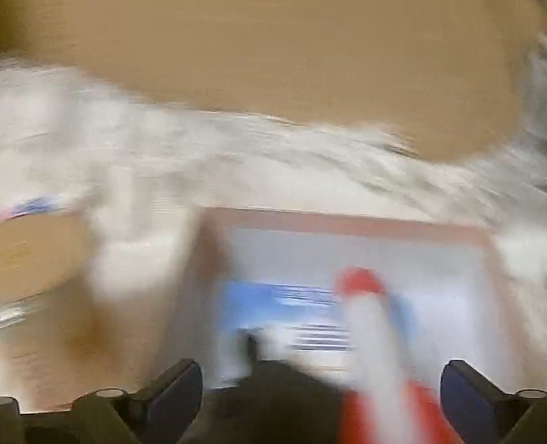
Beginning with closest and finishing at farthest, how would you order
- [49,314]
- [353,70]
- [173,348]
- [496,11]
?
[49,314]
[173,348]
[496,11]
[353,70]

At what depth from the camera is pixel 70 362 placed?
0.784 feet

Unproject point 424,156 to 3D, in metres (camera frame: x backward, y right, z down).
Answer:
(-0.383, 0.117, -0.052)

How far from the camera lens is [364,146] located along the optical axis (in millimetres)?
377

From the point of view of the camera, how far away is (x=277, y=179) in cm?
39.0

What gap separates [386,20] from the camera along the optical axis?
1.099 ft

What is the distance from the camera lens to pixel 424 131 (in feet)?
1.227

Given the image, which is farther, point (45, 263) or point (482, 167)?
point (482, 167)

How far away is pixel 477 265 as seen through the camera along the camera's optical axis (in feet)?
1.086

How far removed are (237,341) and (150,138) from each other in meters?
0.168

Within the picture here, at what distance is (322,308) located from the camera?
35.6cm

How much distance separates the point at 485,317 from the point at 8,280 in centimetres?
29.2

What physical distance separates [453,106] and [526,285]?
5.80 inches

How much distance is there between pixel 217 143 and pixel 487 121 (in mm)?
206

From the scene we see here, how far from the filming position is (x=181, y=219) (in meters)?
0.398

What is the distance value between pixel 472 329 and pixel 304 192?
16.3 cm

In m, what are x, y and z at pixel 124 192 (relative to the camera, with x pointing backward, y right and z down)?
(-0.384, -0.116, -0.023)

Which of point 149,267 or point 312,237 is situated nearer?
point 312,237

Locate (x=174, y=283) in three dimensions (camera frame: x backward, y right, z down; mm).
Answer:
(-281, -56, 34)

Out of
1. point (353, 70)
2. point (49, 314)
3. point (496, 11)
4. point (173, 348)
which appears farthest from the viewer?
point (353, 70)

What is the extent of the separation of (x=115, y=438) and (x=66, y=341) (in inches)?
6.95

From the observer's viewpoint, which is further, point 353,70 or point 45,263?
point 353,70

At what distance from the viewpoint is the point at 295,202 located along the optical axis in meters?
0.395
